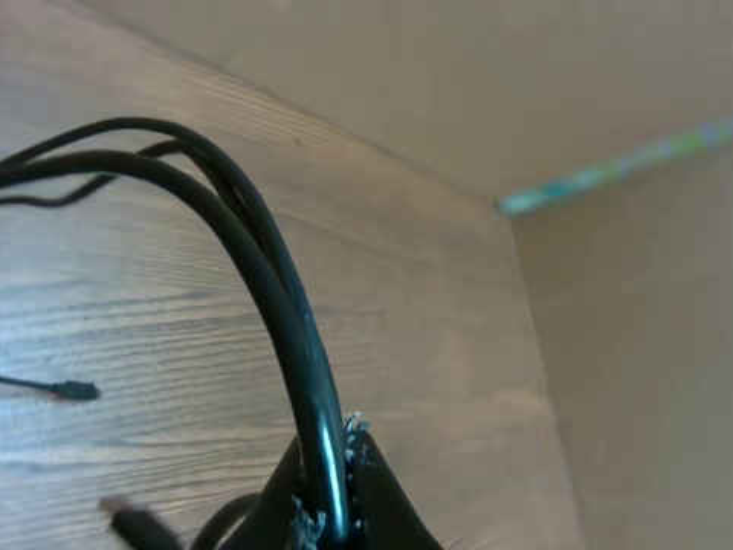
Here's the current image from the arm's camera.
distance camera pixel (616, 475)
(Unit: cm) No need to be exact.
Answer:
90 cm.
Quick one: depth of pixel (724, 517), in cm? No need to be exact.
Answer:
80 cm.
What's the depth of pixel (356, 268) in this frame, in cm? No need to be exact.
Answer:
63 cm.
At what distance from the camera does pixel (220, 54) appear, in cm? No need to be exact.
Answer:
52 cm.
